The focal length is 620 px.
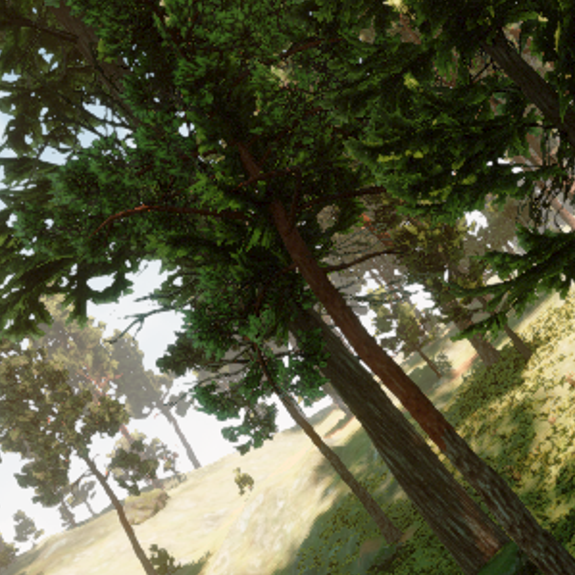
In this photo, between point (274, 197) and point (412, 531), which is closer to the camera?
point (274, 197)

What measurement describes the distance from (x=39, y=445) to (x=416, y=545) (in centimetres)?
2938

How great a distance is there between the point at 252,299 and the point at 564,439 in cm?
1547

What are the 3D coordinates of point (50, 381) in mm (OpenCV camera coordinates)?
(-16776, 6995, 48859)

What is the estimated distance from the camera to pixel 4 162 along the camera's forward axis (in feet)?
90.6

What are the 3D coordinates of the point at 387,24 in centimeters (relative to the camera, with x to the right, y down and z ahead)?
(247, -624, 1447)

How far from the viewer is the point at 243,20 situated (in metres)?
14.3

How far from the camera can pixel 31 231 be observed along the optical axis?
17.0 metres

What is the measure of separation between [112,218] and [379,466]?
2864 centimetres

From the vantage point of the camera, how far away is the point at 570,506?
20.3 metres

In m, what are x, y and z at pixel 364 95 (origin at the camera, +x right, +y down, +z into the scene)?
(1.67, -3.95, 12.63)

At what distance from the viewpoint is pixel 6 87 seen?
3091 cm

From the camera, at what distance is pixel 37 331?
27.1m

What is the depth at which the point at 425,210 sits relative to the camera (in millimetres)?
11897

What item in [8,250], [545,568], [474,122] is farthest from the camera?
[8,250]

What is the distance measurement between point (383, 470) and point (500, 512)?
25893mm

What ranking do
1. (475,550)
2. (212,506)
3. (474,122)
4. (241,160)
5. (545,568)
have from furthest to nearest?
(212,506)
(475,550)
(241,160)
(545,568)
(474,122)

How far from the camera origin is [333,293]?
15364 mm

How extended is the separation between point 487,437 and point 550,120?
21876 millimetres

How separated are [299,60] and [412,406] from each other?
11.4m

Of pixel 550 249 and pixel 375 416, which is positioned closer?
pixel 550 249

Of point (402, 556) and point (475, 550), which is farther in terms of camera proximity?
point (402, 556)

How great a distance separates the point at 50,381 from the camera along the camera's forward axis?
48859 mm
